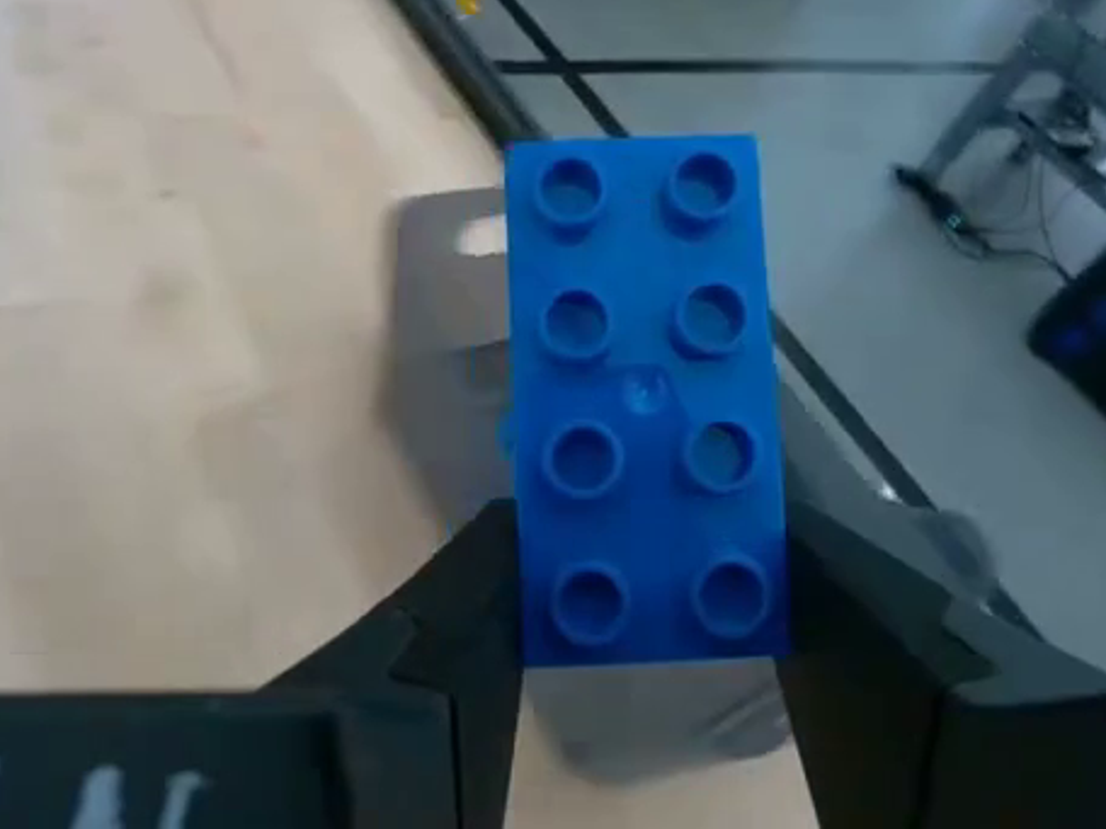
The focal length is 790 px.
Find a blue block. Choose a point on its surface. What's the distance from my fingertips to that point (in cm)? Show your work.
Where the fingertips would meet: at (634, 532), depth ≈ 10.9 cm
Blue block: at (641, 352), depth ≈ 9.6 cm
Forward = object depth - fingertip depth = 9.6 - 10.9 = -1.3 cm
Right of the fingertips ≈ 0.0 cm
Down from the fingertips ≈ -2.4 cm
Straight-line distance = √(forward² + right² + down²) = √((-1.3)² + 0.0² + (-2.4)²) = 2.7 cm
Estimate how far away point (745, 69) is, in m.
2.535
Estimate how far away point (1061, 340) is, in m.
2.046
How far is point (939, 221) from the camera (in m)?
2.326
